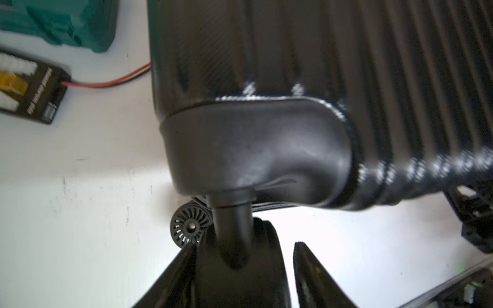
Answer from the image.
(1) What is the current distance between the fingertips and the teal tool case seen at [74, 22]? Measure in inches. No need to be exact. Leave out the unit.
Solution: 11
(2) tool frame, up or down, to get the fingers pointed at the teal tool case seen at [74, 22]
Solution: up
